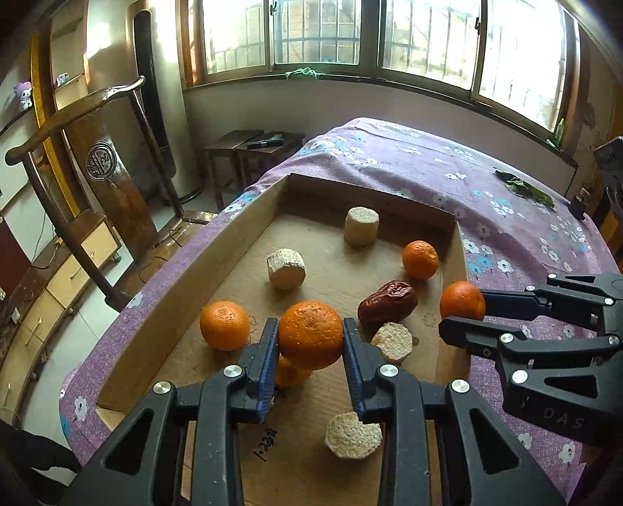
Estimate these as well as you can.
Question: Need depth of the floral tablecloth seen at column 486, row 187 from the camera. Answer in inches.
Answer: approx. 14.8in

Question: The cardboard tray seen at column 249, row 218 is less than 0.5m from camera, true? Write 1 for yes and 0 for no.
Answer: 1

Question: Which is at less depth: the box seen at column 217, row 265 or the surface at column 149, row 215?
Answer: the box seen at column 217, row 265

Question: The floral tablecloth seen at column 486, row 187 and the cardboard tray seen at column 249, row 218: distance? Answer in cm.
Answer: approx. 46.1cm

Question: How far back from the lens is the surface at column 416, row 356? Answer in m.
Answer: approx. 0.163m

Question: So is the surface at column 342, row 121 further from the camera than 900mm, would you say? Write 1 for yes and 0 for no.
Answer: 1

